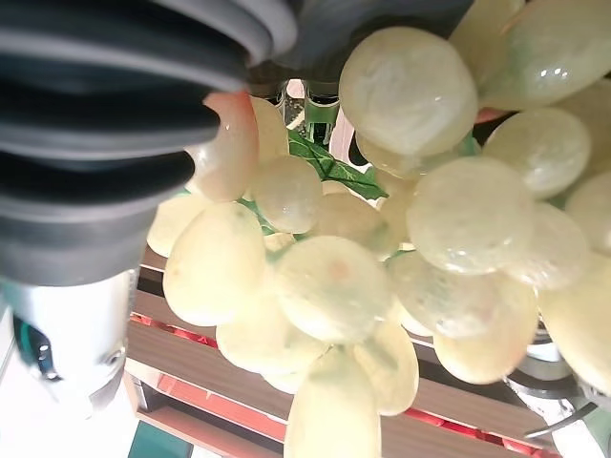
Give the 3D distance separating the spot at x=283, y=67 and the spot at x=115, y=309.
[a] 16.9 cm
[b] 8.3 cm
[b]

distance from camera to the spot at x=379, y=61?
[a] 1.6 cm
[b] 3.4 cm
[c] 7.2 cm
[c]

Checking: how far is the spot at x=283, y=67 from my camera right now?
[a] 18.2 cm
[b] 1.9 cm
[c] 8.6 cm
[d] 4.1 cm
[c]

Compute the depth of the spot at x=437, y=28 in camera coordinates.
[a] 7.6 cm
[b] 3.8 cm
[a]

